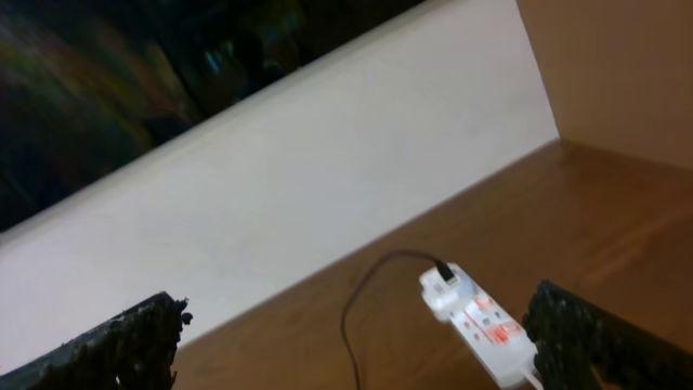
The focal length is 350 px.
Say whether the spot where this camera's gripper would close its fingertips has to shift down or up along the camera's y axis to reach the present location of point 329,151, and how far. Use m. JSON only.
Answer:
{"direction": "up", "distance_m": 0.118}

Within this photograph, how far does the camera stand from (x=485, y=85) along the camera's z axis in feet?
2.346

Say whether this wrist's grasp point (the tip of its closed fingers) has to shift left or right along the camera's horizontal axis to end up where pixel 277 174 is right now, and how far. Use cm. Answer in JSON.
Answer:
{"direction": "left", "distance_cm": 12.8}

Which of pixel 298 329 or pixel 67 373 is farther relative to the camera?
pixel 298 329

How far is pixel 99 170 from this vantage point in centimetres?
71.1

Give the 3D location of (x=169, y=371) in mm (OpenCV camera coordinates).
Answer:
(-46, 47, 91)

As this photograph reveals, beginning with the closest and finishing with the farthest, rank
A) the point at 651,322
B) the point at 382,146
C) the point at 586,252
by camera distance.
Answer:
the point at 651,322 → the point at 586,252 → the point at 382,146

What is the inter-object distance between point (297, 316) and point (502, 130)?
1.889ft

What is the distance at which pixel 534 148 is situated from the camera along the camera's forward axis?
0.784 metres

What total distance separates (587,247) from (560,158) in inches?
10.69

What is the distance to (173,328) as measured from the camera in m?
0.094

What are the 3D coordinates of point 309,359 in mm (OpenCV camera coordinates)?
(-55, 267, 565)

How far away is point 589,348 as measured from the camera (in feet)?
0.219

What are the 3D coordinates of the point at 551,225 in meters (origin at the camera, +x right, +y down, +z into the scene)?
(0.340, 0.053, 0.569)

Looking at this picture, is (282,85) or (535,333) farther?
(282,85)

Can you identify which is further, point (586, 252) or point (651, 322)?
point (586, 252)

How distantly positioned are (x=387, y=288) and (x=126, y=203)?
0.505m

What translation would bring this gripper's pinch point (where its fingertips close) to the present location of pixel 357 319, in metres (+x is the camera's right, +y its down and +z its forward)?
(0.025, 0.177, 0.498)

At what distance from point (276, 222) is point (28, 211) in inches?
20.07

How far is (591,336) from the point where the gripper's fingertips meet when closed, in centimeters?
5.6

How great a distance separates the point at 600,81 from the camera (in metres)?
0.607

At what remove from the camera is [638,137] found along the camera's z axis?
60.2cm

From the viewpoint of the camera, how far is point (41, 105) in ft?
2.162

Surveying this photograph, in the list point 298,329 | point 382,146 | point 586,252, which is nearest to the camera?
point 586,252

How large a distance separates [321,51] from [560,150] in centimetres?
54.0

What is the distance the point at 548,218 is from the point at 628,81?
0.827 ft

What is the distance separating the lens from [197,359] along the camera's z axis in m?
0.697
